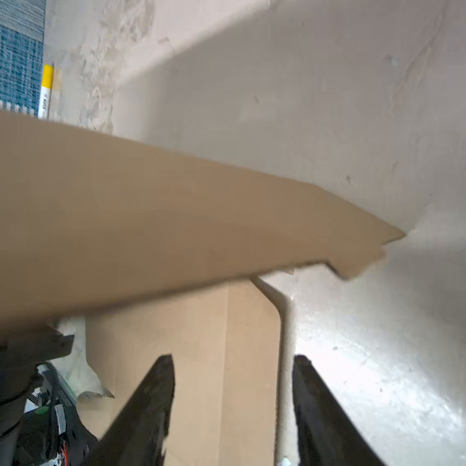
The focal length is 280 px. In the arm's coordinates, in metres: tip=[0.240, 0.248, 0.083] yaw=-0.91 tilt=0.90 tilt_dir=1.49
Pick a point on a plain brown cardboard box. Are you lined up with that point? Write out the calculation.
Plain brown cardboard box: at (215, 326)
Where the gripper would land, going straight down: (325, 329)
Gap right in the picture: about -0.083 m
Gap up in the picture: about -0.014 m
Picture right, in the arm's axes = (cos(yaw), sin(yaw)) = (cos(-0.91), sin(-0.91)) = (0.614, -0.790)
Picture up, in the arm's axes = (-sin(yaw), cos(yaw)) = (0.790, 0.614)
Move = gap right * picture right + gap up * picture up = -0.083 * (0.614, -0.790) + (-0.014) * (0.790, 0.614) = (-0.062, 0.057) m
Goal = tip + move = (0.240, 0.248) + (-0.062, 0.057) = (0.178, 0.305) m
Distance to move = sqrt((-0.062)^2 + 0.057^2) = 0.084 m
Lined up (within 0.02 m)? 0.084 >= 0.02, so no
